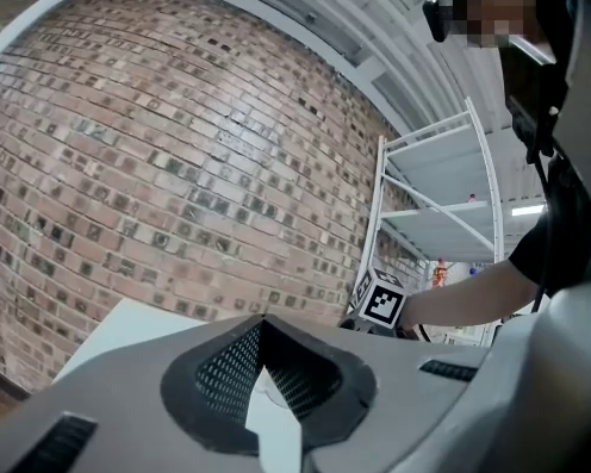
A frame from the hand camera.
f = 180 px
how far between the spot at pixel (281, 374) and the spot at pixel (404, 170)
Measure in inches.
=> 54 inches or so.
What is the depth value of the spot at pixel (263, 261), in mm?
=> The spot at pixel (263, 261) sits about 668 millimeters away.
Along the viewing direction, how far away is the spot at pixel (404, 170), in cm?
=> About 112 centimeters from the camera.
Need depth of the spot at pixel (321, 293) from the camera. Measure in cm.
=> Roughly 82 centimeters.
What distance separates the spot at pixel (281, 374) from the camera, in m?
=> Somewhere near 0.09 meters.
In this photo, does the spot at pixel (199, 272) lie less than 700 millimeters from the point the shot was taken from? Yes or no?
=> Yes
